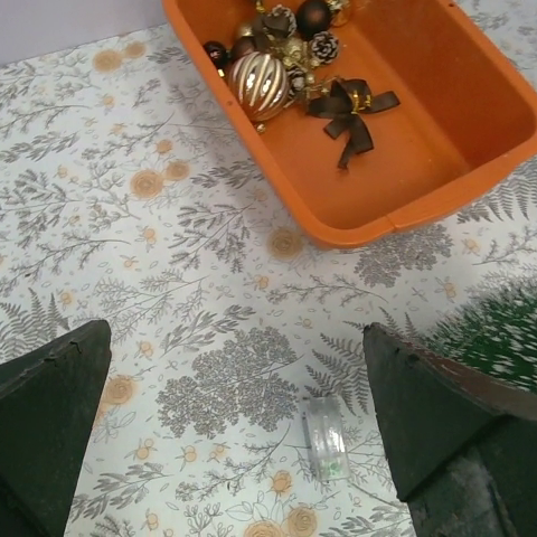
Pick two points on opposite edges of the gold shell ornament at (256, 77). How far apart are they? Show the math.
True span ≈ 7.1 cm
Endpoints: (244, 57), (278, 112)
Span in pixels = sqrt((278 - 244)^2 + (112 - 57)^2) = 65 px
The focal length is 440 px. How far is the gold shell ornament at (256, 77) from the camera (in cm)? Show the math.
Distance from the camera = focal length * true span / span in pixels = 440 * 7.1 / 65 = 48.1 cm
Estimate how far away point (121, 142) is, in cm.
54.8
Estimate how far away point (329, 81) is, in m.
0.544
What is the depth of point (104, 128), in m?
0.555
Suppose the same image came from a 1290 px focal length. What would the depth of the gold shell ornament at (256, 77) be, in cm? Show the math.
Distance from the camera = focal length * true span / span in pixels = 1290 * 7.1 / 65 = 140.9 cm
